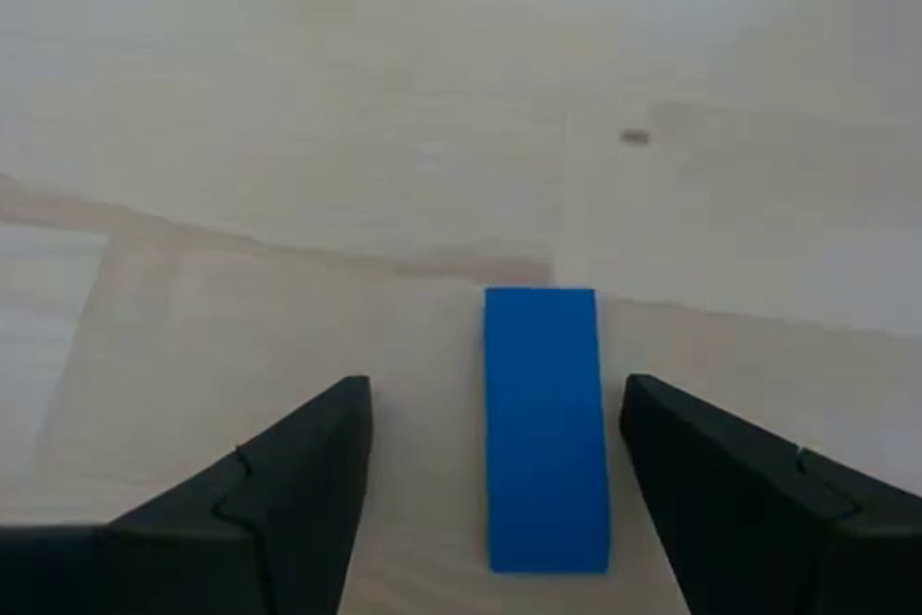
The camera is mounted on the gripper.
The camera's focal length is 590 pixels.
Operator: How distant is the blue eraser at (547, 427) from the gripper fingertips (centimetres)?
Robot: I'd put it at 1.1 centimetres.
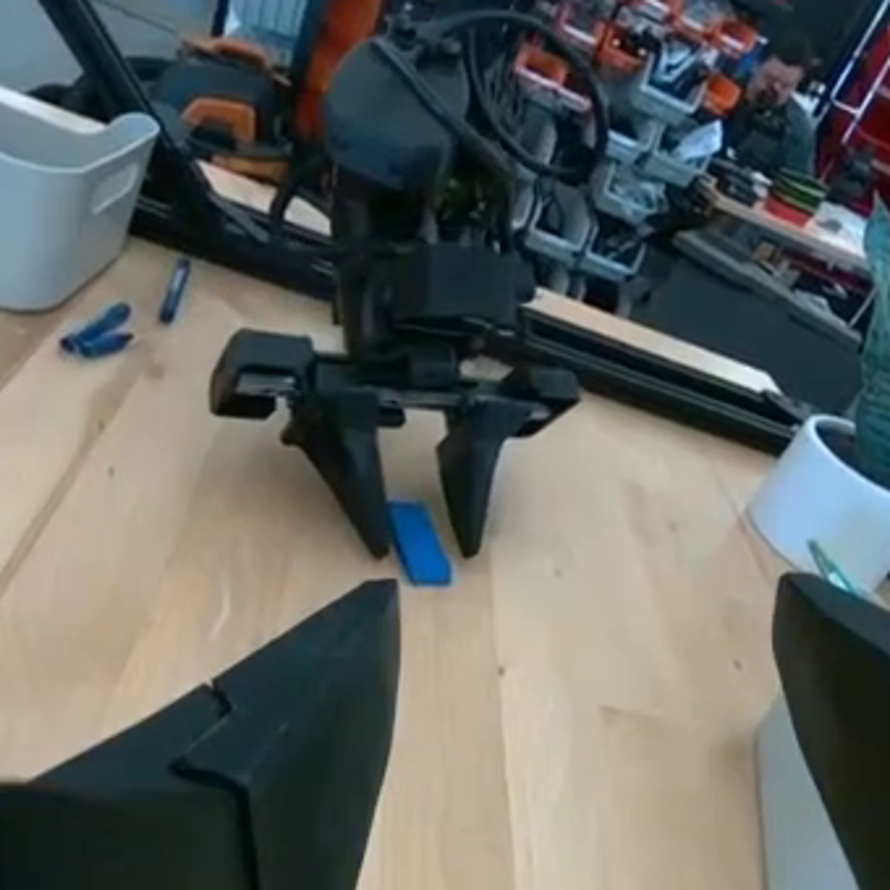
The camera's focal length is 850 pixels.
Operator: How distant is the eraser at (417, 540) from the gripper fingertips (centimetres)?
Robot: I'd put it at 29.7 centimetres.
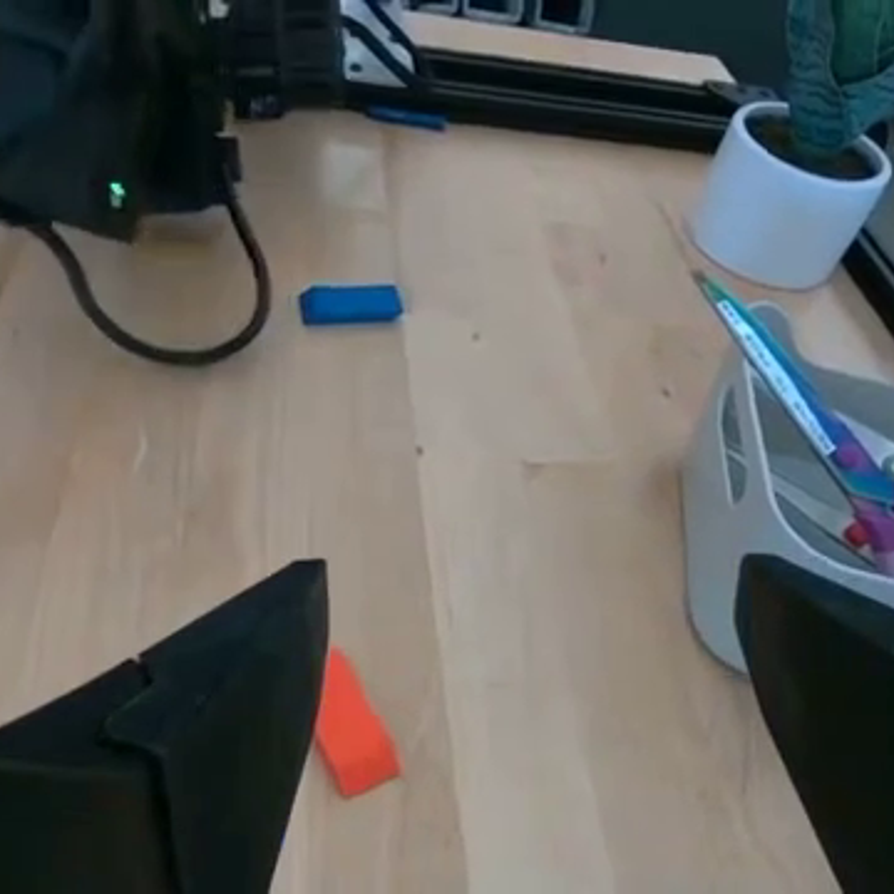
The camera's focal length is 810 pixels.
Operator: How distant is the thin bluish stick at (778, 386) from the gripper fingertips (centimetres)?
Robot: I'd put it at 22.5 centimetres.
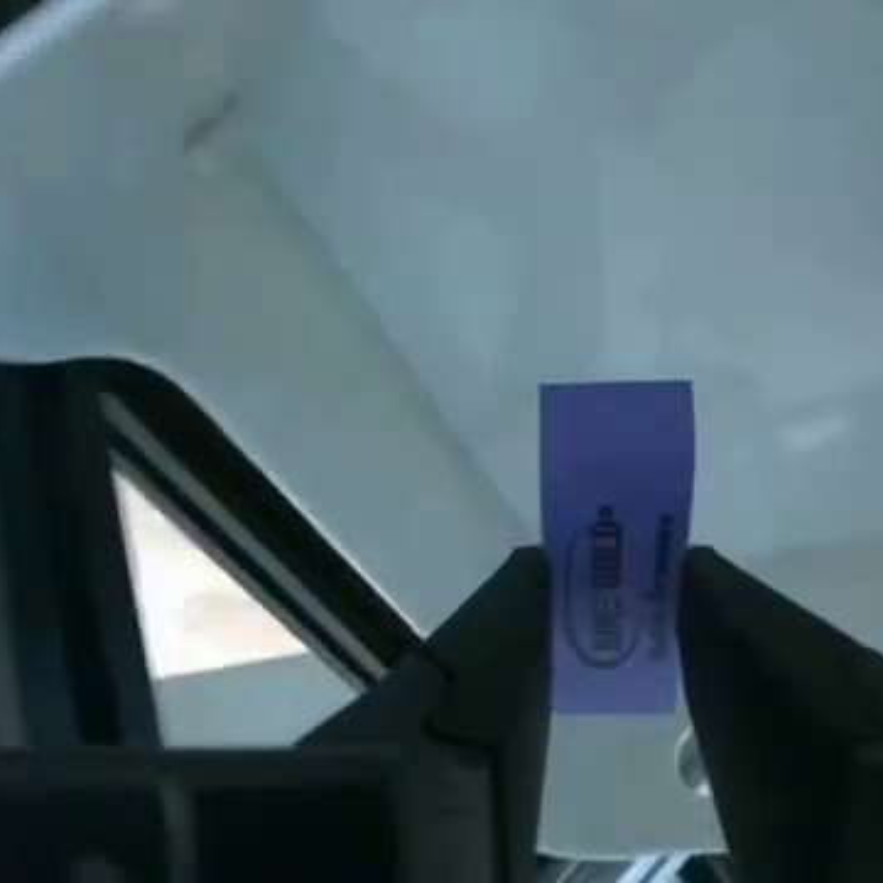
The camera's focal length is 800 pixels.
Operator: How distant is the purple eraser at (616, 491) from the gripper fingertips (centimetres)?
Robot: I'd put it at 1.8 centimetres.
